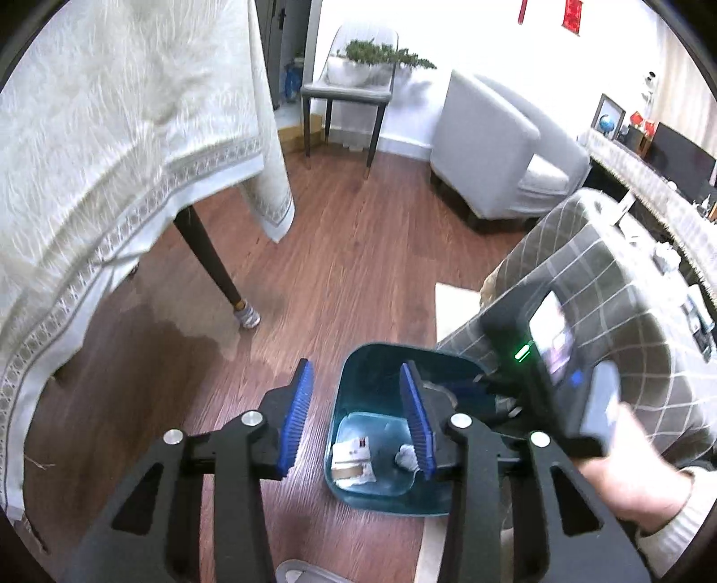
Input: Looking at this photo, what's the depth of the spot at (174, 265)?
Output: Around 0.781 metres.
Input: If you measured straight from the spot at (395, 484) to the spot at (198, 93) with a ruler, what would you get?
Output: Around 0.716 metres.
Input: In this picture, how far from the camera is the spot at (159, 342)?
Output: Around 0.605 metres.
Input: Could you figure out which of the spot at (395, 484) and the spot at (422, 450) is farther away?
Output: The spot at (395, 484).
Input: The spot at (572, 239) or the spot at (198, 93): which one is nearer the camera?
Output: The spot at (198, 93).
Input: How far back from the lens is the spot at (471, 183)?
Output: Around 1.005 metres.
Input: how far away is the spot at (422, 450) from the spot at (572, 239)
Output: Around 0.319 metres.
